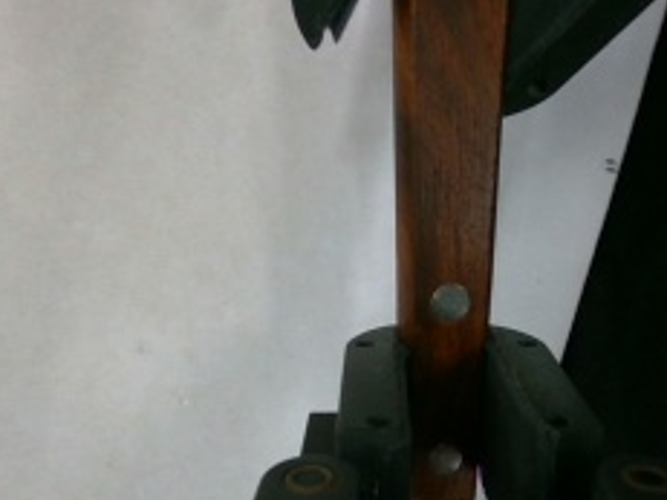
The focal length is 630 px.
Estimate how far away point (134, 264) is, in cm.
12.9
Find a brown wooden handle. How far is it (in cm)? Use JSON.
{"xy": [451, 21], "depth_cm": 7.1}
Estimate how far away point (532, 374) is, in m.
0.081
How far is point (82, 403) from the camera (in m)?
0.132
